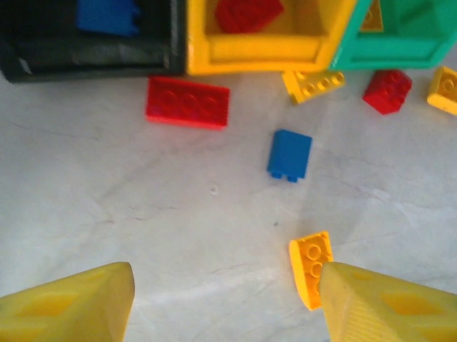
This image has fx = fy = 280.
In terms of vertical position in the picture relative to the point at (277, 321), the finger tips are further up.
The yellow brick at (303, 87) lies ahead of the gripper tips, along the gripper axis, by 18 centimetres.
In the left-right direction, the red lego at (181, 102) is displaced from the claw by 3 centimetres to the left.
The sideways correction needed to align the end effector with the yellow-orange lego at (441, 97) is 22 centimetres to the right.
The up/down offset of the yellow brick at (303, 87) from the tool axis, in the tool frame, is 3 centimetres up.
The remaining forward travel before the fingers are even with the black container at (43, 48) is 12 centimetres.
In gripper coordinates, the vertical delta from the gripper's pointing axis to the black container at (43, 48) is 7 centimetres up.
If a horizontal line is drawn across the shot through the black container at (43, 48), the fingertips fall below it.
